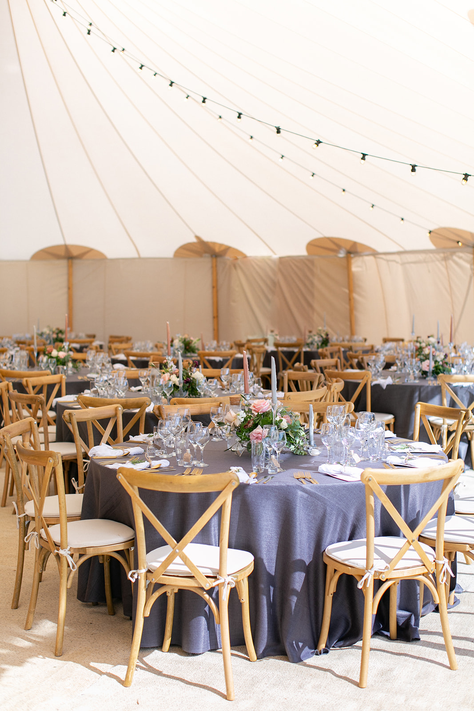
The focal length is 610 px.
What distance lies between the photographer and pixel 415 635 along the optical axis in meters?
2.95

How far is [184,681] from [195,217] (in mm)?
10515

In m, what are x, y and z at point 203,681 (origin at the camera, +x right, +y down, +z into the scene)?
(-0.14, 1.41, 2.64)

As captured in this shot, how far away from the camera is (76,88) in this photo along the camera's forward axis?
8.89 metres

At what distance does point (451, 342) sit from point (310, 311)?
6908mm

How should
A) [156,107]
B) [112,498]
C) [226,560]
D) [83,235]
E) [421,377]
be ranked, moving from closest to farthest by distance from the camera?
[226,560], [112,498], [421,377], [156,107], [83,235]

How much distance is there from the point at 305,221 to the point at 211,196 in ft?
6.28

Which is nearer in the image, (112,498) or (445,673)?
(445,673)

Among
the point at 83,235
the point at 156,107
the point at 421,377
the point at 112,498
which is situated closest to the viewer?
the point at 112,498

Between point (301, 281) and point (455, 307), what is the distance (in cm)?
355

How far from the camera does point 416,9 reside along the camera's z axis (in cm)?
572

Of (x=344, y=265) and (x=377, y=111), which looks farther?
(x=344, y=265)

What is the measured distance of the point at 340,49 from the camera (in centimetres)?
673

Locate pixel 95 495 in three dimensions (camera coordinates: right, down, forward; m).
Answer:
(-0.76, 0.75, 3.29)

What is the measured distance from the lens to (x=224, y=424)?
3.59m

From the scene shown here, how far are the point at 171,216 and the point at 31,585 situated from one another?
954cm

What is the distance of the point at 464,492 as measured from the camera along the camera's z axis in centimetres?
523

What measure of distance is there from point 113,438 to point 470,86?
5.15 m

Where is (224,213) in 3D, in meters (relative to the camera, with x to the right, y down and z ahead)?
(-0.25, -2.77, 11.94)

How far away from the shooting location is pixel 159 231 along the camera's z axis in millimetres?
13000

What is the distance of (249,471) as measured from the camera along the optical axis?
3.01 m

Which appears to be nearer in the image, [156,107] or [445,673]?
[445,673]

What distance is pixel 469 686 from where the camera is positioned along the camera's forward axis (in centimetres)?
258
